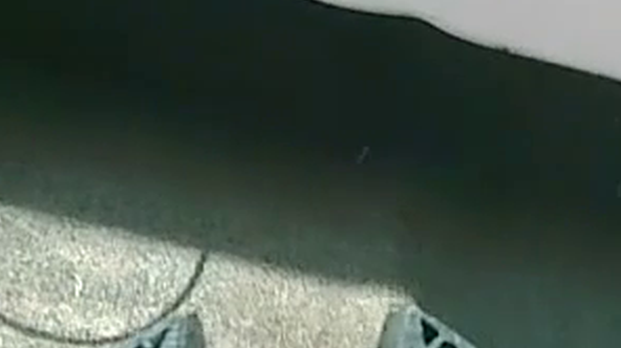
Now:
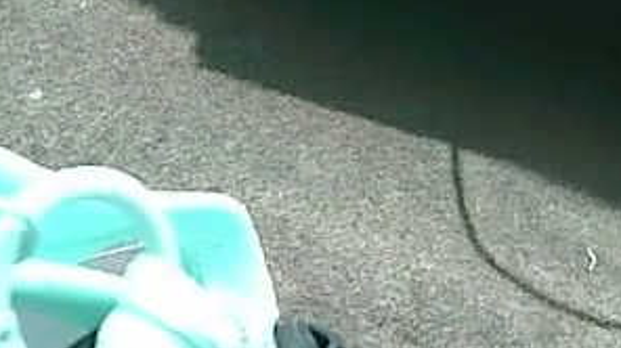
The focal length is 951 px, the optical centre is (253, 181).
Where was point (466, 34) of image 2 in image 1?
out of view
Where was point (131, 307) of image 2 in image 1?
out of view
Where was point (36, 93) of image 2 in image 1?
out of view
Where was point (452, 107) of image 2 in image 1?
out of view
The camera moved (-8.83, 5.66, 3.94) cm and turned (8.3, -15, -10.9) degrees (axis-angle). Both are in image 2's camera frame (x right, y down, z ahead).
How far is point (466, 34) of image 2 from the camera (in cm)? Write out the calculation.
Match in image 1: out of view, so can't triangulate
Depth ≈ 34.9 cm
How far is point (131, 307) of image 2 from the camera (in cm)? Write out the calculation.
Match in image 1: out of view, so can't triangulate
Depth ≈ 11.7 cm
